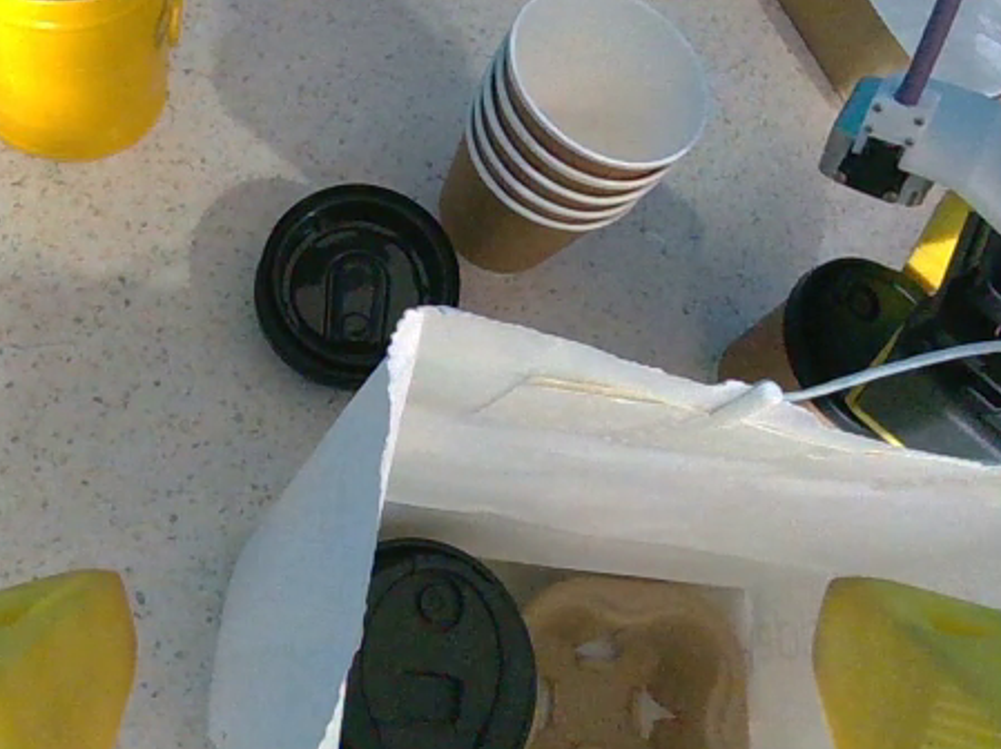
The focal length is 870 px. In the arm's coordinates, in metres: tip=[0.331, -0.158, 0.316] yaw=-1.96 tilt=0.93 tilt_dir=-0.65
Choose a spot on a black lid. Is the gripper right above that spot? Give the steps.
Black lid: pixel (357, 255)
Spot straight below the gripper: (353, 645)
Gap right in the image ≈ 0.035 m
Gap up in the image ≈ 0.180 m
Image right, in the arm's axes = (cos(yaw), sin(yaw)) = (cos(-1.96), sin(-1.96)) = (-0.379, -0.925)
Image up, in the arm's axes = (-sin(yaw), cos(yaw)) = (0.925, -0.379)
Move = gap right · image right + gap up · image up = 0.035 · (-0.379, -0.925) + 0.180 · (0.925, -0.379) = (0.153, -0.101) m
Goal = tip + move = (0.331, -0.158) + (0.153, -0.101) = (0.484, -0.259) m
Distance to move = √(0.153² + (-0.101)²) = 0.183 m
Lined up (within 0.02 m)? 0.183 ≥ 0.02, so no
